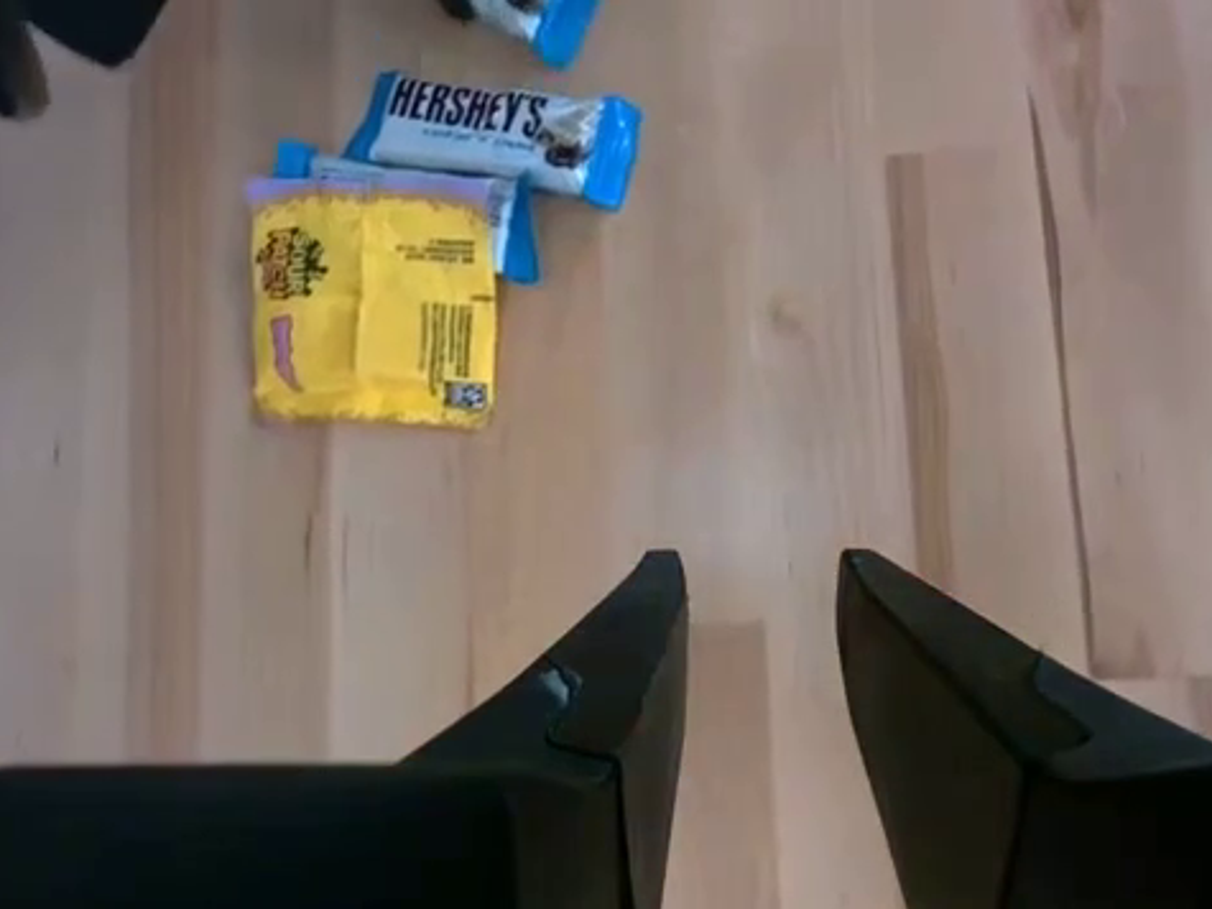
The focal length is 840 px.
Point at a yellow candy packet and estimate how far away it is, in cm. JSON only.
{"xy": [376, 282], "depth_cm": 25.1}
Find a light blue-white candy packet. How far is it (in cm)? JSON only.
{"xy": [498, 195], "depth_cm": 25.0}
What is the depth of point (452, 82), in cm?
27.1
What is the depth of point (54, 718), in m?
0.26
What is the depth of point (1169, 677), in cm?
22.3
